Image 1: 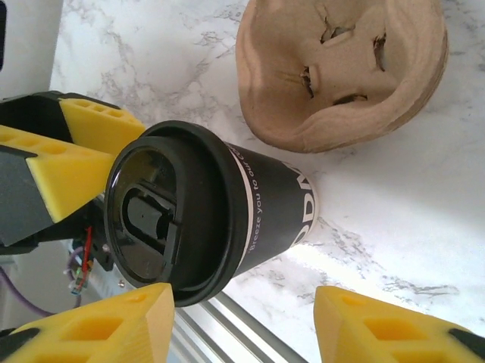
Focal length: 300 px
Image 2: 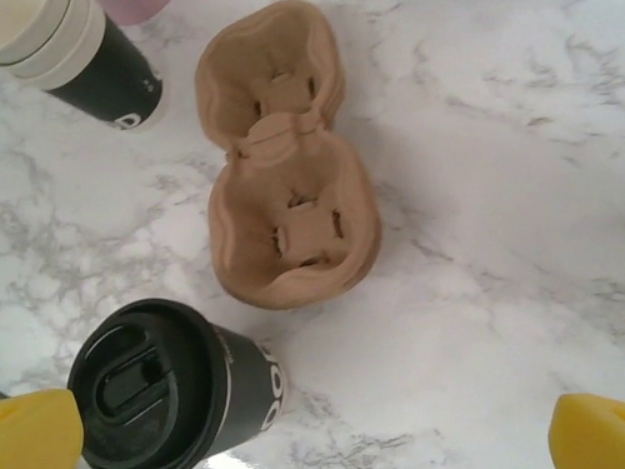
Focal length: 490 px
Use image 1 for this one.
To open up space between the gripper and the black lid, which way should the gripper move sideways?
right
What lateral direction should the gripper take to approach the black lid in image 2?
left
